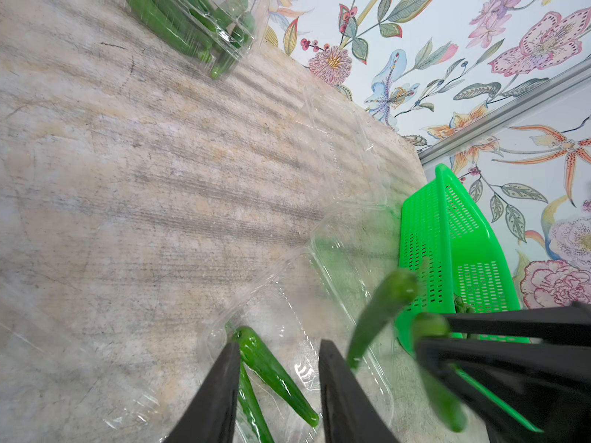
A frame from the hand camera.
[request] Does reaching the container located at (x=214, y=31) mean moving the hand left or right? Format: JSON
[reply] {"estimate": "left"}
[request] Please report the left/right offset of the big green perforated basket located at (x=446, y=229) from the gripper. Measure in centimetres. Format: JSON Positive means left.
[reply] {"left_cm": -23.6}
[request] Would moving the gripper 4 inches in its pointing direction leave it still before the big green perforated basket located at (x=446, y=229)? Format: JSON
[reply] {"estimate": true}
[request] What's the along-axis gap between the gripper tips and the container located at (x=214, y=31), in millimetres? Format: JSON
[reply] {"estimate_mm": 267}
